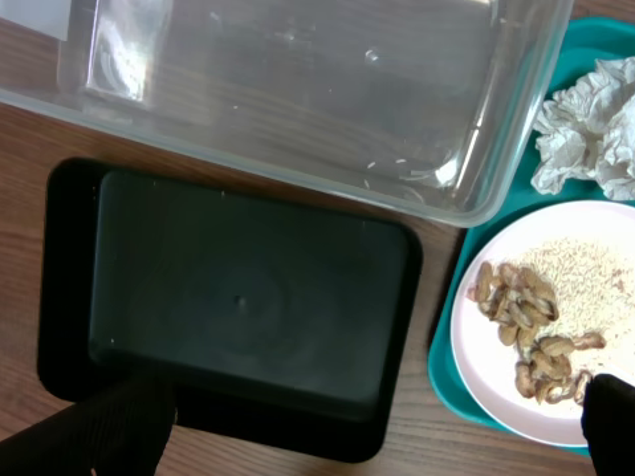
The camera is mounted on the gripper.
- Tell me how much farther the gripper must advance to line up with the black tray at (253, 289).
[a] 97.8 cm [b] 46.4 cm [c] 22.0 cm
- [c]
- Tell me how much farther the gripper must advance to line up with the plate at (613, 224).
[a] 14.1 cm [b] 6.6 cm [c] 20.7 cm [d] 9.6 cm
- [c]
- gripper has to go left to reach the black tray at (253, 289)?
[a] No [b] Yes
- [b]
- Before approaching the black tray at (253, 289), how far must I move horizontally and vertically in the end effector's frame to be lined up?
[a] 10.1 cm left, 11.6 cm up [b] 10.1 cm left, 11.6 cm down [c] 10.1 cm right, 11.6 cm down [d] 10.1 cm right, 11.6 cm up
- [b]
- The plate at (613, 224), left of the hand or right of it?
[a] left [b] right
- [b]
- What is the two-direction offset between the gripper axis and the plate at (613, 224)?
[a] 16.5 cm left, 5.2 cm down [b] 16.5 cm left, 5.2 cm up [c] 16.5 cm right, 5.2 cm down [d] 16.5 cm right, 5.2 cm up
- [c]
